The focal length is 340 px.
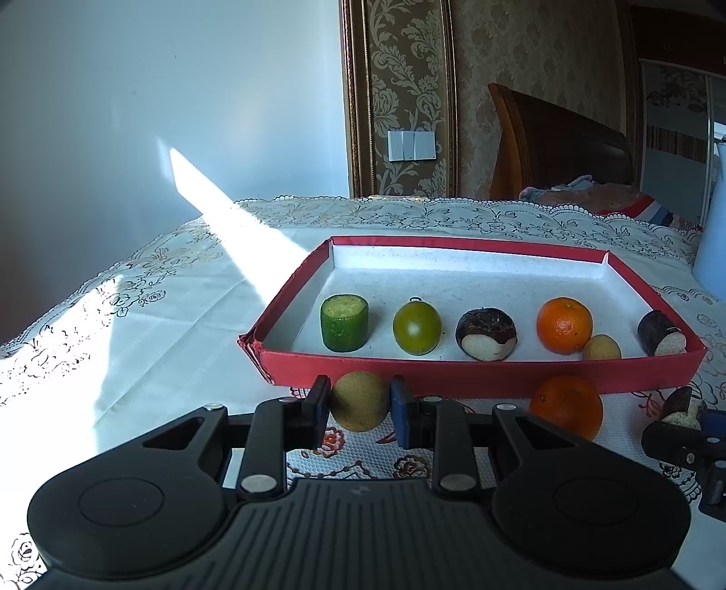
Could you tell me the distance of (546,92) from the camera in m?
1.208

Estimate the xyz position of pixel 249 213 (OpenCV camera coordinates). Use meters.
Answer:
(-0.211, -0.173, 0.620)

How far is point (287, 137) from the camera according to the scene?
2.597 feet

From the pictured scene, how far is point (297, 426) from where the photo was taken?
10.1 centimetres

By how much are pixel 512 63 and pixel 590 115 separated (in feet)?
2.972

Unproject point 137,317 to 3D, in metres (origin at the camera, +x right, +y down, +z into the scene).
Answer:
(-0.219, 0.015, 0.286)

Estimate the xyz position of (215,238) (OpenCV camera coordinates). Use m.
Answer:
(-0.220, -0.098, 0.488)

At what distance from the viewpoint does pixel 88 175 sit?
1.920ft

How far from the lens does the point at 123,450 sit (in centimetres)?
6.0

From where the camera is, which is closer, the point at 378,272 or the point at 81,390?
the point at 81,390

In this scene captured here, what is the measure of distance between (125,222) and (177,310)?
1.979ft

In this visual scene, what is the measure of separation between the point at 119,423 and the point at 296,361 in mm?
128

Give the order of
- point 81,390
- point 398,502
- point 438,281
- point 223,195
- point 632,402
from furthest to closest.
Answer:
1. point 223,195
2. point 438,281
3. point 81,390
4. point 632,402
5. point 398,502

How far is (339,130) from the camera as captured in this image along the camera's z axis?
0.805 metres

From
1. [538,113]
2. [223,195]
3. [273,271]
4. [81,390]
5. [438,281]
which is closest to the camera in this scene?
[81,390]

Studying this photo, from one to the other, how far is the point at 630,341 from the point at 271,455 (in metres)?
0.283

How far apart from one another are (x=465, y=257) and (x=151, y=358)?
0.303 m

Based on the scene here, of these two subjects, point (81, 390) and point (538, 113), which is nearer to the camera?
point (81, 390)

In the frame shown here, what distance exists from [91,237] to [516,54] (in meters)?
1.648

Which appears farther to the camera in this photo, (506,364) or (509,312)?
(509,312)

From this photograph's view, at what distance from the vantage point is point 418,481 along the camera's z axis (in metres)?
0.061

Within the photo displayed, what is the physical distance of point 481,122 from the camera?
1073mm

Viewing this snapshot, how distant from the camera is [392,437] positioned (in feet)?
0.553
